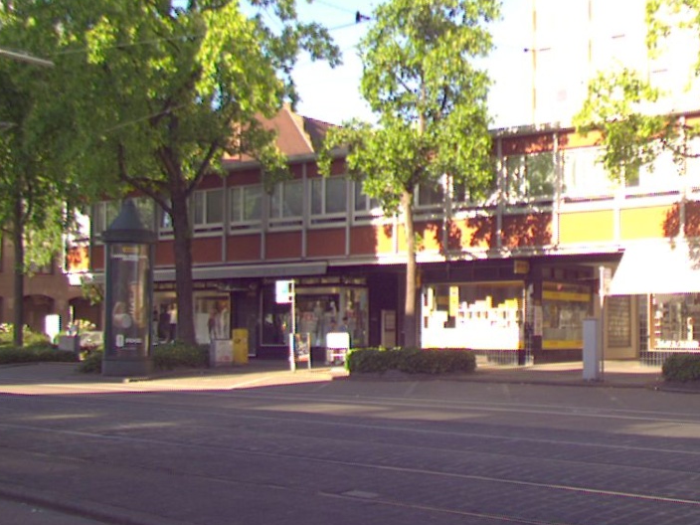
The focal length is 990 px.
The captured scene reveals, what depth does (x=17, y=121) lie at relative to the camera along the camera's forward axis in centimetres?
4218

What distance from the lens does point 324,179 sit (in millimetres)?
39149

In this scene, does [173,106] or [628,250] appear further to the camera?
[173,106]

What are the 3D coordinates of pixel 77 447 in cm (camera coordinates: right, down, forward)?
(-301, 203, 1147)

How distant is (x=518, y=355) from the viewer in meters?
35.1

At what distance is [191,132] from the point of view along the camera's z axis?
3540 centimetres

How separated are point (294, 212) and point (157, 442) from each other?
94.1ft

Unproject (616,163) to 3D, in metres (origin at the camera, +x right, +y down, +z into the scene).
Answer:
(7.57, -2.72, 27.40)

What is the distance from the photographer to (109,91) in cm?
3205

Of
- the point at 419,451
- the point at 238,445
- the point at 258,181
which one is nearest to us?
the point at 419,451

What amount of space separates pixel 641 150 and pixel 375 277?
1505 cm

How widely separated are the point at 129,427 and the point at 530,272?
76.2 ft

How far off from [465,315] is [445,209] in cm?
423

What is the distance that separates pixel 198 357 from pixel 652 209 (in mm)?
16327

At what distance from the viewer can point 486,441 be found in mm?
11563

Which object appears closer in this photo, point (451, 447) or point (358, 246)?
point (451, 447)

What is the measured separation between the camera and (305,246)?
3942 centimetres

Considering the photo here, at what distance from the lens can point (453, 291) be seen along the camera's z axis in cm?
3725

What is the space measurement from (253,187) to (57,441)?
30.1m

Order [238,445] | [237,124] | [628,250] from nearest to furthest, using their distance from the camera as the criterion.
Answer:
[238,445] → [628,250] → [237,124]

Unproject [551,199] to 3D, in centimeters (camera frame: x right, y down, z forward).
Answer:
(675, -205, 3254)

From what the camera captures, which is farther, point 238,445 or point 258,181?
point 258,181

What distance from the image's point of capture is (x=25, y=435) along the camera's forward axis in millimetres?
13023
